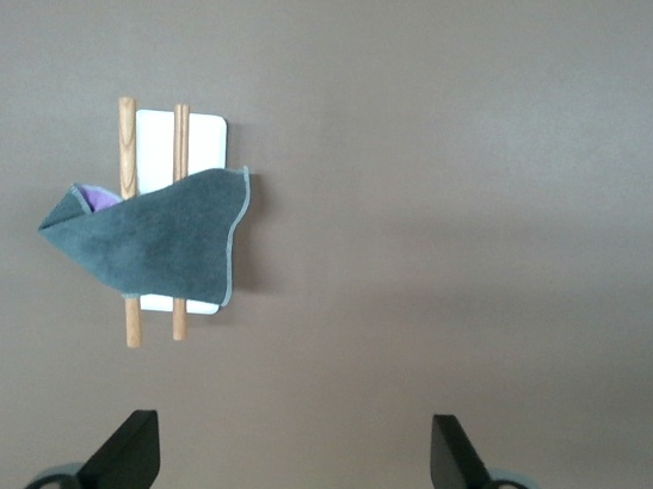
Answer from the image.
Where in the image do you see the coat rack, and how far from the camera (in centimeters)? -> Not in this picture.
Which of the towel at (161,237) and point (450,465) is at the front, depth-wise? -> Point (450,465).
Does point (273,153) appear closer to the camera than point (548,484) in this picture? -> Yes.
